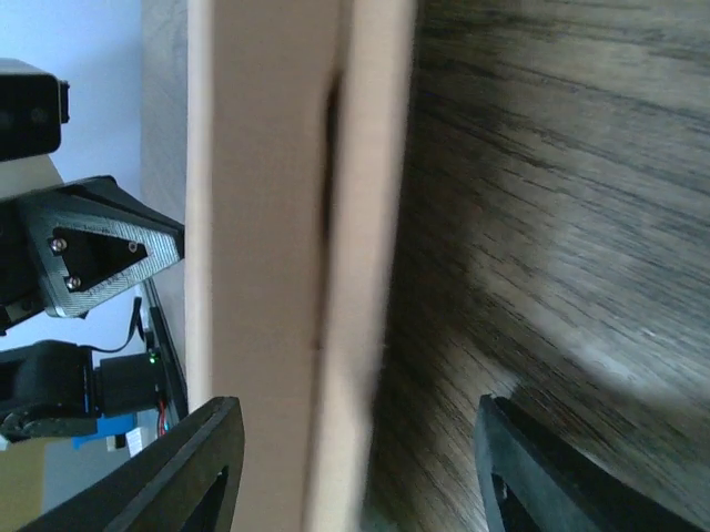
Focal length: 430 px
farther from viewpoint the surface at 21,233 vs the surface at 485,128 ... the surface at 21,233
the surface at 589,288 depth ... 8 centimetres
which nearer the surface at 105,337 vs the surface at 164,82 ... the surface at 164,82
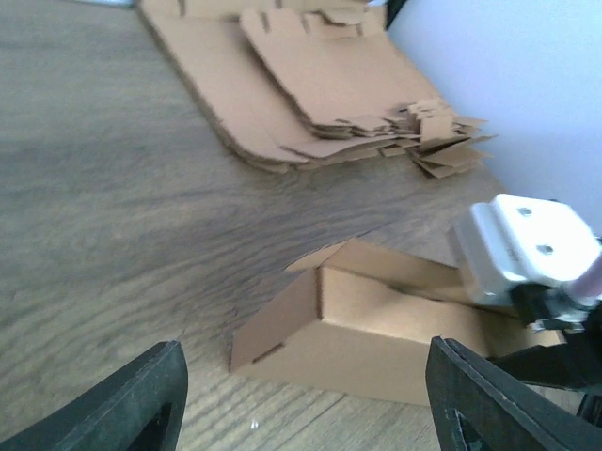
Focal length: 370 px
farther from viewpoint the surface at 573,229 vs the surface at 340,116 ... the surface at 340,116
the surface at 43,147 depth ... 31 centimetres
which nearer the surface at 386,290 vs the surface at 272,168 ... the surface at 386,290
